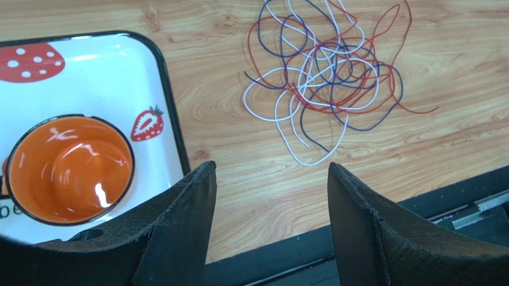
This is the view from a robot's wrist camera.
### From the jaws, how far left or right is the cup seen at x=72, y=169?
It comes to 0.194 meters to the left.

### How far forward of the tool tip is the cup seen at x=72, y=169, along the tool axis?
0.096 meters or so.

